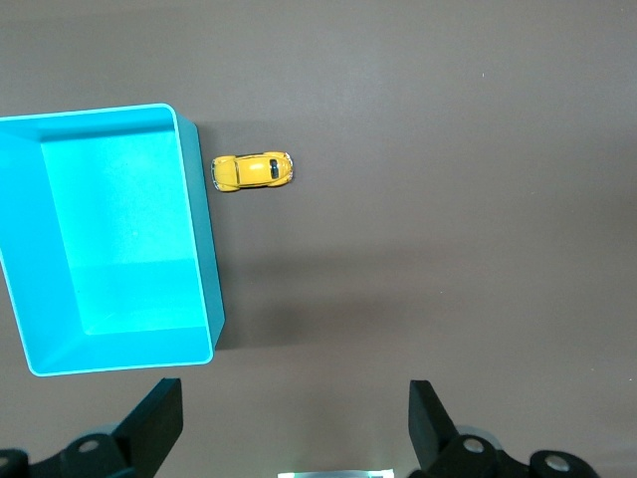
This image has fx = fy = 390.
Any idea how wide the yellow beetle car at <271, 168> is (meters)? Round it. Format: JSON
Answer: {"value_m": 0.04}
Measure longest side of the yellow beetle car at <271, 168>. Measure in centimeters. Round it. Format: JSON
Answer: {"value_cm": 11}
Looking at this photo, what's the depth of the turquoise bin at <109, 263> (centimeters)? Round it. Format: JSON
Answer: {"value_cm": 56}
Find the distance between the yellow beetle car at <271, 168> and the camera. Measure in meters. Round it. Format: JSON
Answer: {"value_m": 0.51}
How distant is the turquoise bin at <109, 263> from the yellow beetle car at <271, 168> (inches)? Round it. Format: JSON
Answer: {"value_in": 11}
